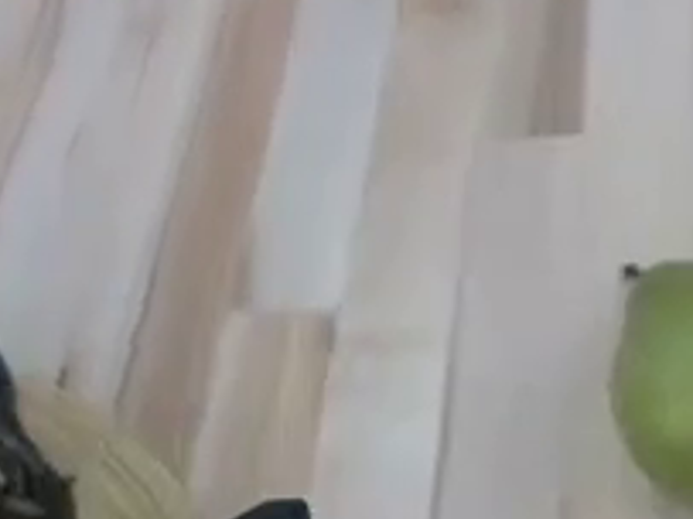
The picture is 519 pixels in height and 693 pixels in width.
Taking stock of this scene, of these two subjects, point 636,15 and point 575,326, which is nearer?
point 575,326

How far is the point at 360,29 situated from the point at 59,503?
0.279m

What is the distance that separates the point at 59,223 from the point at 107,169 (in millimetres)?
31

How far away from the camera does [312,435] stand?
1.302ft

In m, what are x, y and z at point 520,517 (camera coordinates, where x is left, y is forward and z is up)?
(-0.057, 0.356, -0.084)

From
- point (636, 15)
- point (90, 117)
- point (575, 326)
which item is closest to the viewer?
point (575, 326)

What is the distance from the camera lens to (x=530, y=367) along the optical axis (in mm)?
388

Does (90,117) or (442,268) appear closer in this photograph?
(442,268)

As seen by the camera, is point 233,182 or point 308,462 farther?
point 233,182

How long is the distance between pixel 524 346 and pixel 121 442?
14.8 centimetres

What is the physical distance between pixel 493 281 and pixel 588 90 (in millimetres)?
99

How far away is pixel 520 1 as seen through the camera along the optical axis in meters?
0.494

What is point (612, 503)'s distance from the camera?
349 millimetres

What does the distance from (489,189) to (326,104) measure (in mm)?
89

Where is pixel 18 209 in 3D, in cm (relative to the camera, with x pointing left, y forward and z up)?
(13.0, 49.9, 1.9)

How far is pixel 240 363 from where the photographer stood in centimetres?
42.4

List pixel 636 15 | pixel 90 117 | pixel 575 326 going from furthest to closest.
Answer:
1. pixel 90 117
2. pixel 636 15
3. pixel 575 326

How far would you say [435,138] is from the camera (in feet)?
1.511

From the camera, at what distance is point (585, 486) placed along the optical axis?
1.166 ft

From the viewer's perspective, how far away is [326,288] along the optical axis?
43.2cm

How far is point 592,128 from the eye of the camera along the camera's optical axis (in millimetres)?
442

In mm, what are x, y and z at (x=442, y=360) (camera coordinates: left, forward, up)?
(-35, 399, -36)

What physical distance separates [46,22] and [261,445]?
260 mm
